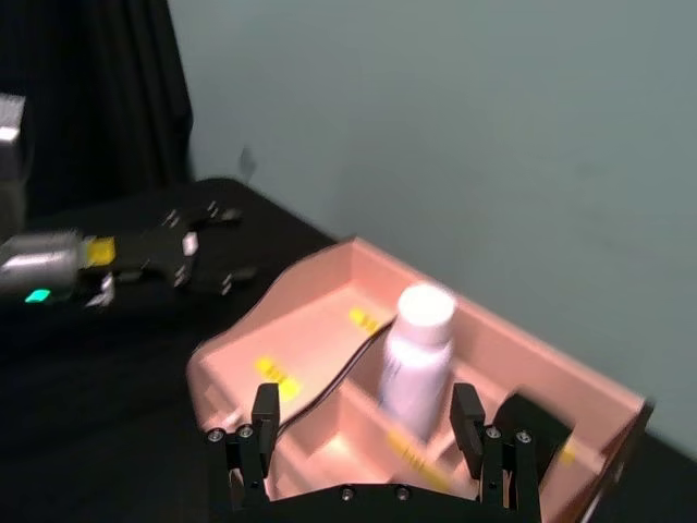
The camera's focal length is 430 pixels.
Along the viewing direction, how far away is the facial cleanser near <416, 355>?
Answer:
It's roughly 10.4 inches from the lens.
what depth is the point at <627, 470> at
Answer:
It's 14.8 inches away.
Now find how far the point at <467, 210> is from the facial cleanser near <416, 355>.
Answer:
I'd say 11.4 inches.
